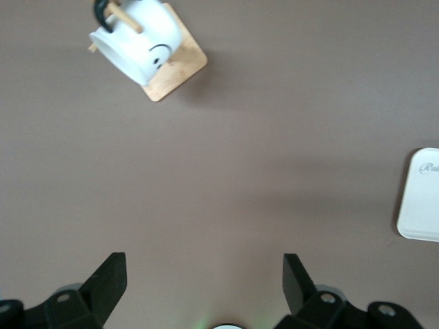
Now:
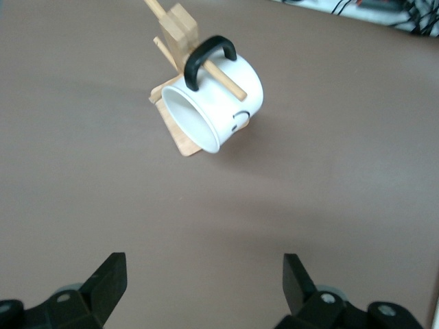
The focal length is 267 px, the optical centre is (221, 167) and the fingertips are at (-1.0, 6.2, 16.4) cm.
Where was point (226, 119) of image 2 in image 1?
[144, 55]
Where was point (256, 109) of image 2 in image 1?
[176, 41]
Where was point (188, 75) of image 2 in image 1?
[99, 19]
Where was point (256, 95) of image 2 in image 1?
[170, 28]
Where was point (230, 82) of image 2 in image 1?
[128, 17]
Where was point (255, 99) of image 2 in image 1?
[170, 32]
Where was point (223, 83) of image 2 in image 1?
[123, 20]
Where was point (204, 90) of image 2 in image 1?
[117, 31]
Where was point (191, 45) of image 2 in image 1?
out of view
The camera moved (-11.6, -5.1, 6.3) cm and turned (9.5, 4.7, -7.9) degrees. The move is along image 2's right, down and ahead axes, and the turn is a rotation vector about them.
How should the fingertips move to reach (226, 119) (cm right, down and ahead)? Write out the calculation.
Match in image 1: (144, 55)
Lens distortion: small
With the camera's turn undone = (144, 55) rotated by (-9.5, -4.7, 7.9) degrees = (138, 91)
Parallax in x = 138 - 226 = -88 px
Pixels from centre = 138 - 221 = -83 px
Depth = (focal length * move right - pixels from centre * move ahead) / parallax = (267 * (-11.6) - (-83) * 6.3) / (-88) = (-3097.2 - (-522.9)) / (-88) = -2574.3 / (-88) = 29.3 cm
Right of the camera = (x - centre x) * depth / focal length = (226 - 221) * 29.3 / 267 = 0.5 cm
Down from the camera = (y - centre y) * depth / focal length = (119 - 167) * 29.3 / 267 = -5.3 cm
From the fingertips = (right, down, depth) - fingertips = (0.5, -5.3, 29.3) - (-1.0, 6.2, 16.4) = (1.5, -11.5, 12.9) cm
Between the fingers? no
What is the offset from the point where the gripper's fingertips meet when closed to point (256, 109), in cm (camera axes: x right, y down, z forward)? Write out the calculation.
Match in image 1: (176, 41)
Lens distortion: small
With the camera's turn undone = (176, 41) rotated by (-9.5, -4.7, 7.9) degrees = (171, 84)
Parallax in x = 171 - 256 = -85 px
Pixels from centre = 171 - 221 = -50 px
Depth = (focal length * move right - pixels from centre * move ahead) / parallax = (267 * (-11.6) - (-50) * 6.3) / (-85) = (-3097.2 - (-315)) / (-85) = -2782.2 / (-85) = 32.7 cm
Right of the camera = (x - centre x) * depth / focal length = (256 - 221) * 32.7 / 267 = 4.3 cm
Down from the camera = (y - centre y) * depth / focal length = (109 - 167) * 32.7 / 267 = -7.1 cm
From the fingertips = (right, down, depth) - fingertips = (4.3, -7.1, 32.7) - (-1.0, 6.2, 16.4) = (5.3, -13.3, 16.3) cm
Between the fingers? no
